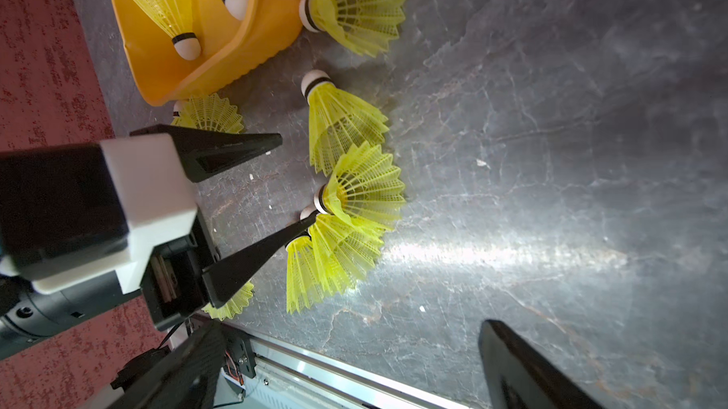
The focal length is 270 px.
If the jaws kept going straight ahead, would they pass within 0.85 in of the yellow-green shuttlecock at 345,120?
No
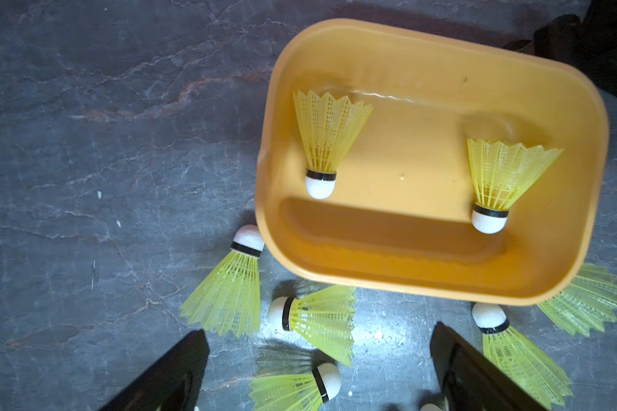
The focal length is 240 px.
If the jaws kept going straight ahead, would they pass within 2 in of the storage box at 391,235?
No
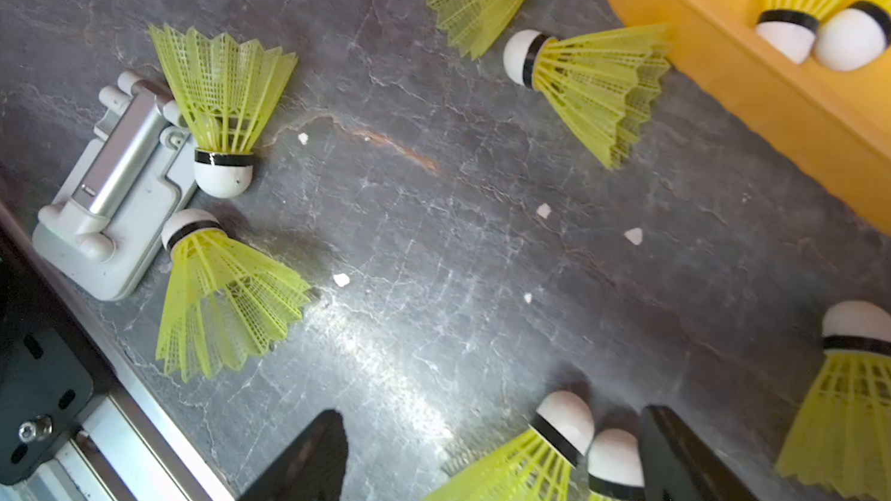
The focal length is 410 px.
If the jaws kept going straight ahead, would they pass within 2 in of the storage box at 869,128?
No
